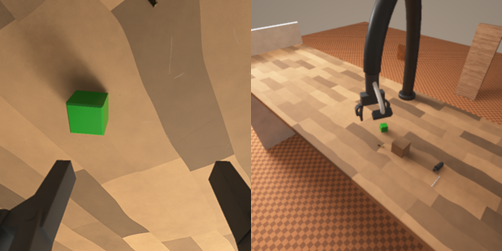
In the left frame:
[INFO] distance from the cube located at x=87, y=112 to pixel x=101, y=225: 235 millimetres
[INFO] depth to the cube located at x=87, y=112: 129 millimetres
[INFO] measured distance pixel x=6, y=208 to pixel x=203, y=222: 313 millimetres
[INFO] viewer distance to pixel x=101, y=225: 281 millimetres
[INFO] pixel x=147, y=165 range from camera: 196 millimetres
[INFO] closest to lens, pixel x=203, y=222 or pixel x=167, y=18: pixel x=167, y=18
[INFO] pixel x=96, y=167 depth from viewpoint: 204 millimetres
[INFO] camera depth of pixel x=6, y=208: 265 millimetres
